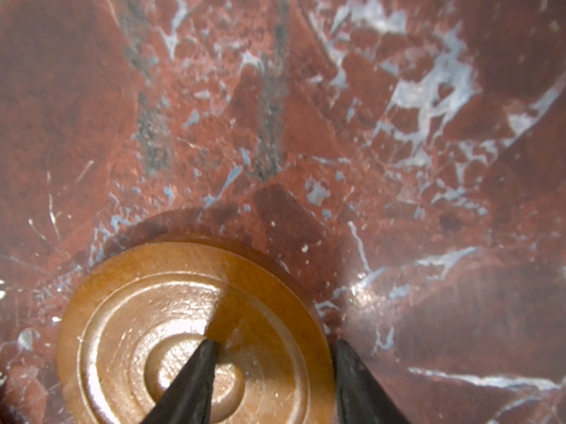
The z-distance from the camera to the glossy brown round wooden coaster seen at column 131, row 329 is 8.7 centimetres.
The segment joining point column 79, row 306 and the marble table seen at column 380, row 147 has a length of 12.1 centimetres.
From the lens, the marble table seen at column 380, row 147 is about 8.3 centimetres away.
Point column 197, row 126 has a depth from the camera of 8.2 centimetres.
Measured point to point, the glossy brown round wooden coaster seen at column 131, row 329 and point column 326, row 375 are 7.4 centimetres apart.
